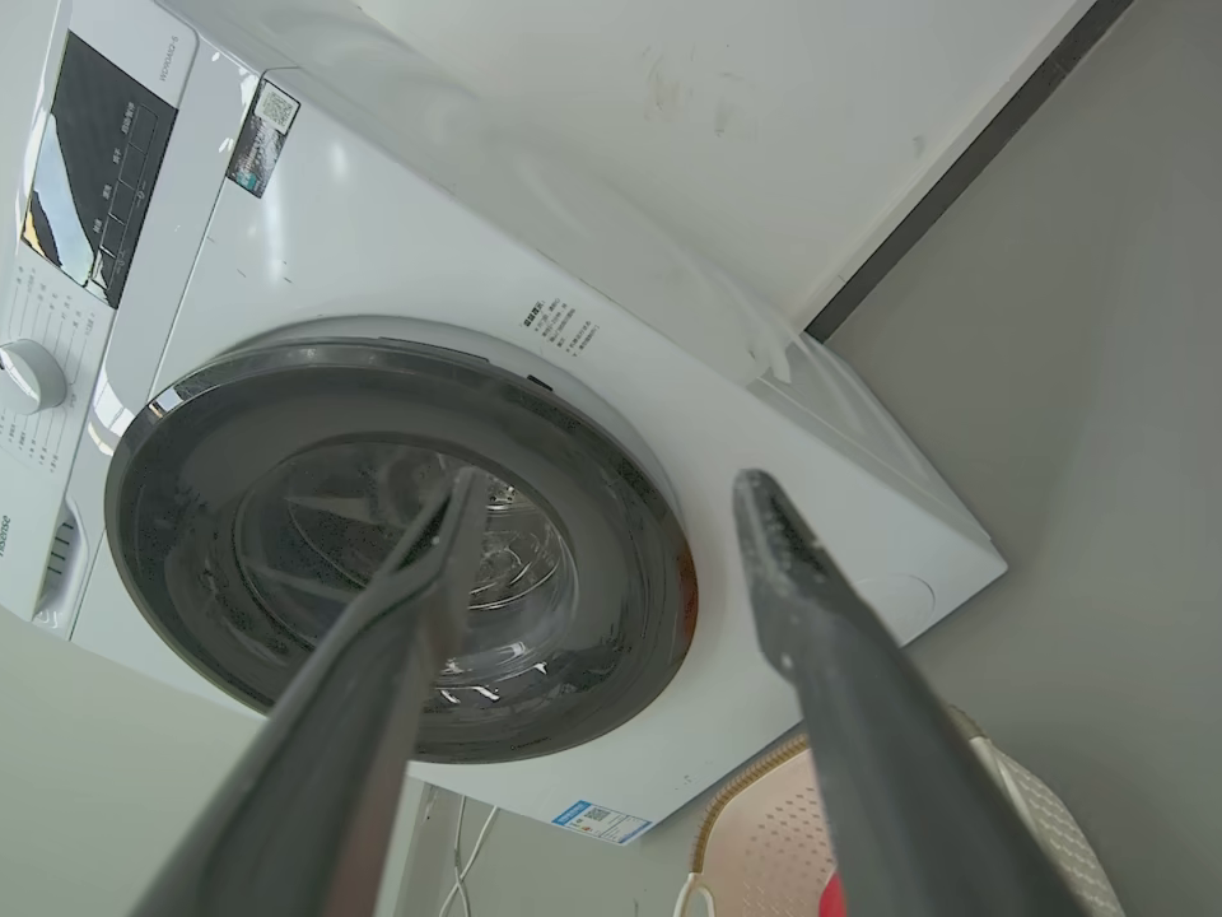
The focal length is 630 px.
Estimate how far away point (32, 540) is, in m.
0.559
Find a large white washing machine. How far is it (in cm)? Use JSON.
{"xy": [339, 303], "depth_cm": 43.8}
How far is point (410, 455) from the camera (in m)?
0.535
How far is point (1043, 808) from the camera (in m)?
0.379
